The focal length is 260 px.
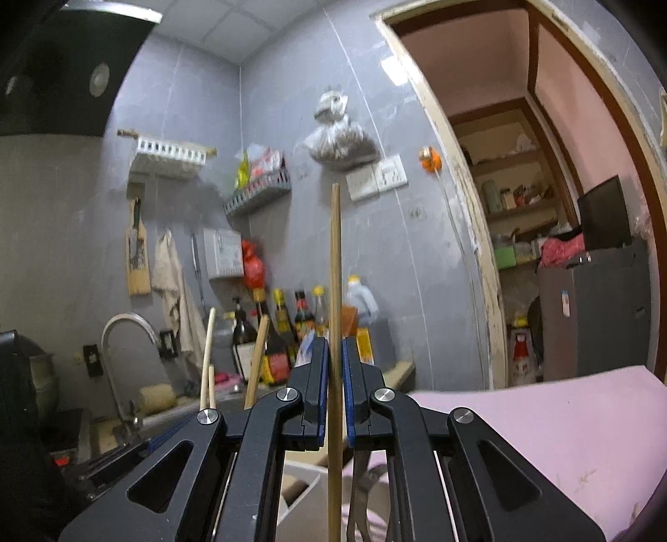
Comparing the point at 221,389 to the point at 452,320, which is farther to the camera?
the point at 221,389

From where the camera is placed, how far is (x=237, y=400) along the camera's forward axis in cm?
60.9

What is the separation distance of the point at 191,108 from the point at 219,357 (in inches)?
38.77

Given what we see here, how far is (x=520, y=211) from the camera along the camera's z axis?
141.0 cm

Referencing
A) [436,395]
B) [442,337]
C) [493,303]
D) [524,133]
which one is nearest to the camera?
[436,395]

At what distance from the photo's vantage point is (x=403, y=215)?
63.6 cm

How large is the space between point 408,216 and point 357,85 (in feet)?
1.617

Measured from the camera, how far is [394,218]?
649mm

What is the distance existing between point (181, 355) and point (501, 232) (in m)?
1.946

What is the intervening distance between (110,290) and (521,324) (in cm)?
203.9

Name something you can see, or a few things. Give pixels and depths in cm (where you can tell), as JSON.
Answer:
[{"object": "pink sheet", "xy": [542, 425]}, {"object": "white box-shaped container", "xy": [309, 488], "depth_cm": 11.7}]

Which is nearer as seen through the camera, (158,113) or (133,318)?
(133,318)

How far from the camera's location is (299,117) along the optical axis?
0.805 metres

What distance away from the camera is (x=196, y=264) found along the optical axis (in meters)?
0.748

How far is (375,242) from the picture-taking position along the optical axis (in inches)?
26.89

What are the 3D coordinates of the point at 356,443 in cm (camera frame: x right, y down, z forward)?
(0.8, 5.1, 6.8)

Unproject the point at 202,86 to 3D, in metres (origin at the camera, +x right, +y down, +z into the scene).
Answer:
(-0.591, -0.886, 0.820)

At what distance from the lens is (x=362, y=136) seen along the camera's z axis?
0.612m
